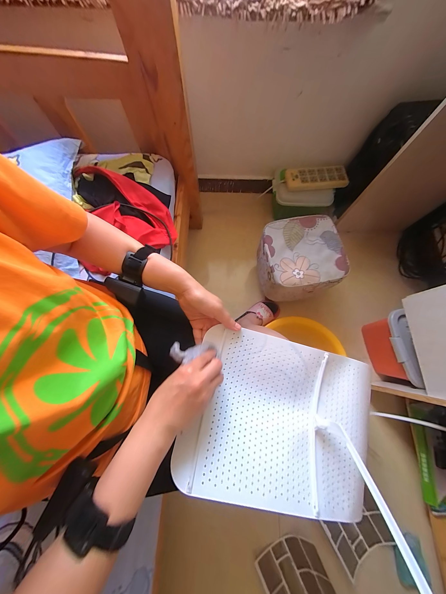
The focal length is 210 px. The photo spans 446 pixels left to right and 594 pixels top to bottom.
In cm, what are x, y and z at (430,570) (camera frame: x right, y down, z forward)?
(68.8, 90.7, 68.6)

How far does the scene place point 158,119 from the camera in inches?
22.52

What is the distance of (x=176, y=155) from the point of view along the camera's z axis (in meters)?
0.669

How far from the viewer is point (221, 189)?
3.538 feet

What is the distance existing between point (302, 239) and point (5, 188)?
732 millimetres

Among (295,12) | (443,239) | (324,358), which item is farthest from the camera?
(443,239)

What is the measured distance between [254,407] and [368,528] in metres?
0.842

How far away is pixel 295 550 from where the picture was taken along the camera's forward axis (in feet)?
2.305

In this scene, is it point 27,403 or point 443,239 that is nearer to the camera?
point 27,403

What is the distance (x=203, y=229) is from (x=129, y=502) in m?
1.048

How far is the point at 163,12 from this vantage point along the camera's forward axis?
15.59 inches

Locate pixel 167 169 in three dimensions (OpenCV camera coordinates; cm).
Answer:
(-18.0, -41.7, 67.5)

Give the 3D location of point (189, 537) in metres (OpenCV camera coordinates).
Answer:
(-0.122, 0.882, 0.757)

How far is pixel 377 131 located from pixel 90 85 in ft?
3.113

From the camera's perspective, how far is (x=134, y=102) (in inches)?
21.38

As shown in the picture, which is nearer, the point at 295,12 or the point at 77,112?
the point at 295,12

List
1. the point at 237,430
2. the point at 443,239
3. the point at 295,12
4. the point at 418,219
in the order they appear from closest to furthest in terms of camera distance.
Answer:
the point at 237,430
the point at 295,12
the point at 443,239
the point at 418,219

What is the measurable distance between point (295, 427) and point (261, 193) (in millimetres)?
1038

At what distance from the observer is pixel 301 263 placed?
70.7 centimetres

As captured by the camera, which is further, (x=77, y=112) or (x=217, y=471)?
(x=77, y=112)

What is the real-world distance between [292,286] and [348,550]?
35.53 inches

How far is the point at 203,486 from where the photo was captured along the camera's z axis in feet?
0.990

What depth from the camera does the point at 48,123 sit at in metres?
0.589
